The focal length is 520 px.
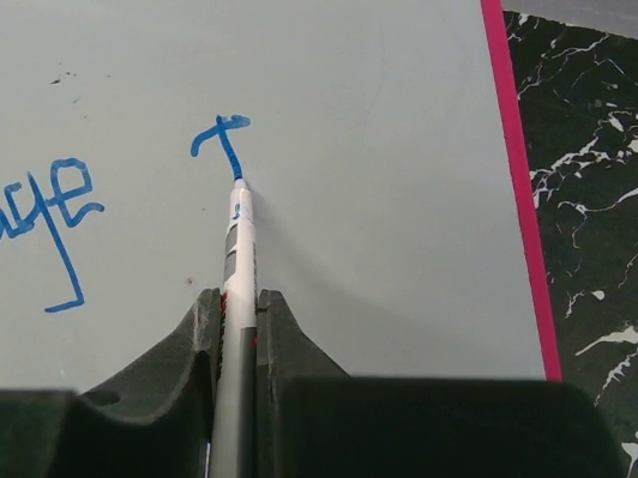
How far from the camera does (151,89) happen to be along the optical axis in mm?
178

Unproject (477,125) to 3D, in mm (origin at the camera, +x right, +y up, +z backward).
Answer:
(53, 38, -180)

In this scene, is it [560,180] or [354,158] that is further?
[560,180]

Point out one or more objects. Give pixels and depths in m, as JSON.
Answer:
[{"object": "white marker", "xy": [238, 270], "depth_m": 0.148}]

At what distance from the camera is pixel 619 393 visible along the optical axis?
281 mm

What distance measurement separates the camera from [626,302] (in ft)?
0.99

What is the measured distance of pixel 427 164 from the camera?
7.30 inches

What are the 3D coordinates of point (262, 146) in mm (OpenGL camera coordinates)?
(-21, 33, -185)

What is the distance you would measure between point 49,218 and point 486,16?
6.82 inches

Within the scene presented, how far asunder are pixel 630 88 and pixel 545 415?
1.326 ft

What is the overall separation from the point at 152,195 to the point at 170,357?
0.377 feet

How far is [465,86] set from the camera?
0.17m

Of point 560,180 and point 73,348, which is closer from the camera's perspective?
point 73,348

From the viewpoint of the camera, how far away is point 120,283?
0.21 m

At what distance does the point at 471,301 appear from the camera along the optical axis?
0.678ft

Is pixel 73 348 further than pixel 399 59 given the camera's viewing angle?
Yes

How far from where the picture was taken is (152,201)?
0.19 metres
